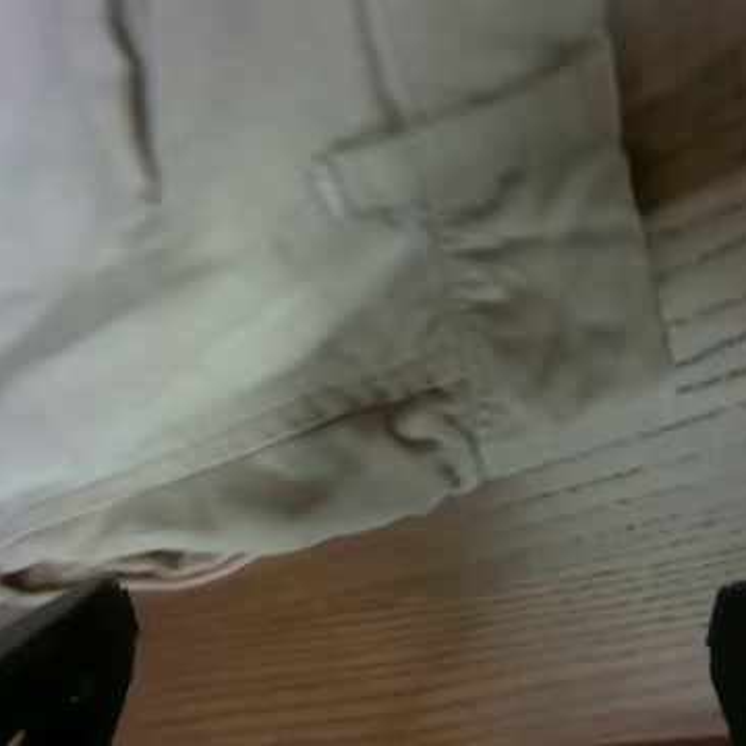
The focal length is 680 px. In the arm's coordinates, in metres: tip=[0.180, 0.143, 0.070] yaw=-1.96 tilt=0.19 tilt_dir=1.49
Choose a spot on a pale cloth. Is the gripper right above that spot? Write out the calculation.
Pale cloth: at (208, 282)
Going straight down, the gripper lands at: (460, 451)
Offset right in the image ≈ -0.065 m
Offset up in the image ≈ 0.019 m
Image right, in the arm's axes = (cos(yaw), sin(yaw)) = (cos(-1.96), sin(-1.96)) = (-0.379, -0.925)
Image up, in the arm's axes = (-sin(yaw), cos(yaw)) = (0.925, -0.379)
Move = offset right * image right + offset up * image up = -0.065 * (-0.379, -0.925) + 0.019 * (0.925, -0.379) = (0.042, 0.053) m
Target = tip + move = (0.180, 0.143) + (0.042, 0.053) = (0.222, 0.196) m
Length of the move = sqrt(0.042^2 + 0.053^2) = 0.068 m
Lined up (within 0.02 m)? 0.068 >= 0.02, so no
